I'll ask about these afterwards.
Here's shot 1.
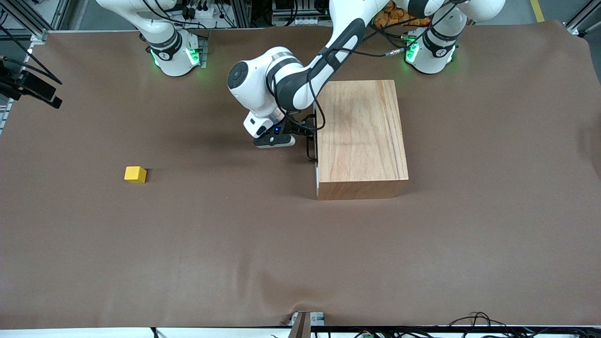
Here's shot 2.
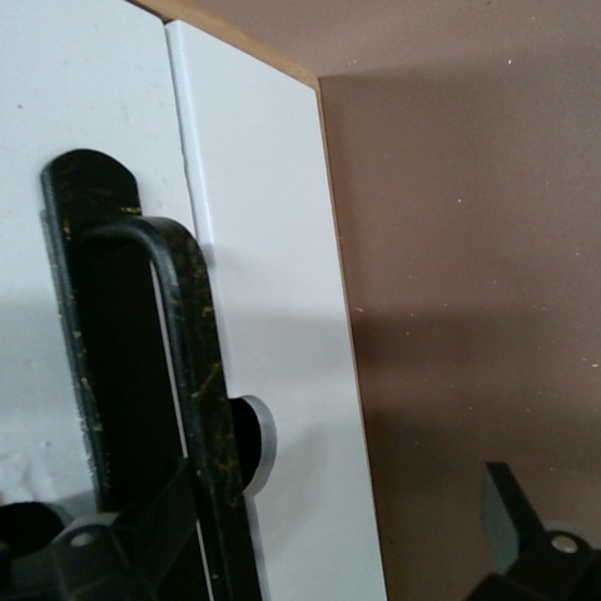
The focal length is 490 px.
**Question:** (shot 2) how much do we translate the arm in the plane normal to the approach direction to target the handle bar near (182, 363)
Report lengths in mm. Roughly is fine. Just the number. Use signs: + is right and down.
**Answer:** (-39, -50)

